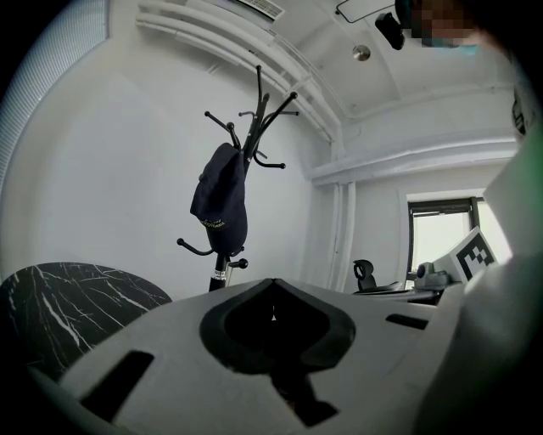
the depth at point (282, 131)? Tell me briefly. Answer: 1.40 m, roughly.
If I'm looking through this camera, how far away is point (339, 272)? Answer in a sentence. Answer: Point (339, 272) sits about 1.29 m away.
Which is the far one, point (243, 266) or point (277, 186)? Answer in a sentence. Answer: Point (277, 186) sits farther back.
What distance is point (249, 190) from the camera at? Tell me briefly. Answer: Maybe 1.13 m.
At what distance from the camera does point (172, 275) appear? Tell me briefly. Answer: Depth: 0.71 m.
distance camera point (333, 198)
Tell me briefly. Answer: Somewhere near 1.57 m.
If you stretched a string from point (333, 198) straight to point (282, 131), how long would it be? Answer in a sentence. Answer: My estimate is 1.07 m.
